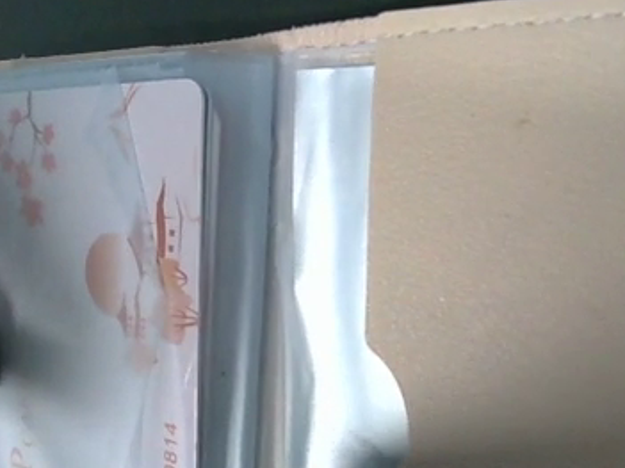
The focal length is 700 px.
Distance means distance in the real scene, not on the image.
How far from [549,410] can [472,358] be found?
1.0cm

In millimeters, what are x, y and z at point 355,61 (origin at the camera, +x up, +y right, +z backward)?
(22, 5, -92)

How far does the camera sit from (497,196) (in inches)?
3.22

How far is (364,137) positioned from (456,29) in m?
0.02

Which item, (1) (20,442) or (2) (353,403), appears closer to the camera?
(2) (353,403)

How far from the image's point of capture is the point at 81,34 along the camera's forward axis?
0.438 feet

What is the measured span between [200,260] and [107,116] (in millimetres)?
30

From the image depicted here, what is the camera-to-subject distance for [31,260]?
123 mm

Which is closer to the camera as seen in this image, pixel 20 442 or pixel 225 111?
pixel 225 111

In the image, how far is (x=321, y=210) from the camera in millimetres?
94

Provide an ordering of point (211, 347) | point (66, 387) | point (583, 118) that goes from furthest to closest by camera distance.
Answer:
point (66, 387) > point (211, 347) > point (583, 118)

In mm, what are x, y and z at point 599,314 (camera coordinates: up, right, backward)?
(-9, 31, -76)

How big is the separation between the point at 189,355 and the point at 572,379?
52mm

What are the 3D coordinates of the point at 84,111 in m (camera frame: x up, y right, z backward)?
(0.020, -0.037, -0.113)

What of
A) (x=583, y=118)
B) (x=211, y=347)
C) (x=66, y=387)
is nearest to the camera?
(x=583, y=118)

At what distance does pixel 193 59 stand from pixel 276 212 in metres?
0.02

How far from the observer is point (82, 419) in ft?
0.38

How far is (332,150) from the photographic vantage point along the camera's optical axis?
0.306 ft

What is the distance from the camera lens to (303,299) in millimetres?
96

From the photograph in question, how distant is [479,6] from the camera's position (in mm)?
85

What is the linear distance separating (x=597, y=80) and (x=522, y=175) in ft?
0.04

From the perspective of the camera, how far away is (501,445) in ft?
0.27
